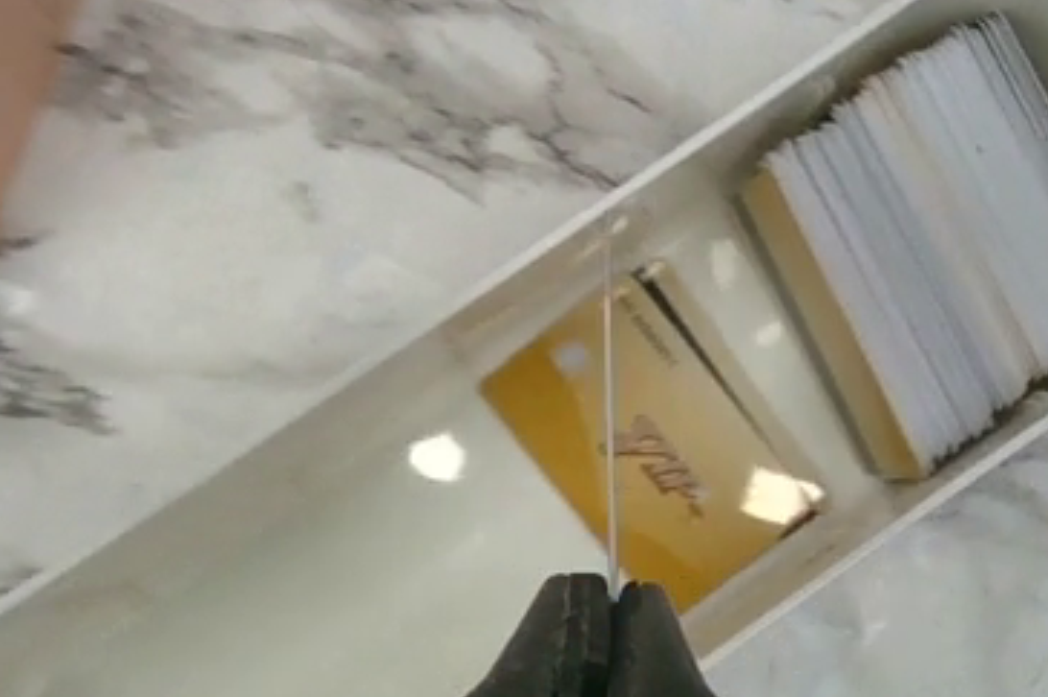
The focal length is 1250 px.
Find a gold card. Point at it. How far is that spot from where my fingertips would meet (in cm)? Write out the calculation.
Where the fingertips would meet: at (616, 607), depth ~ 14.9 cm
Gold card: at (709, 485), depth ~ 35.1 cm
Forward = object depth - fingertip depth = 35.1 - 14.9 = 20.2 cm
Right of the fingertips ~ 1.9 cm
Down from the fingertips ~ -0.9 cm
Total distance = sqrt(forward**2 + right**2 + down**2) = sqrt(20.2**2 + 1.9**2 + (-0.9)**2) = 20.3 cm
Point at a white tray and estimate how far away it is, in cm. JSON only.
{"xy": [208, 669], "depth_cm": 34.1}
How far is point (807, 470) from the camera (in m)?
0.355
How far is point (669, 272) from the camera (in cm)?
35.3
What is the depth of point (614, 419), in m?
0.350
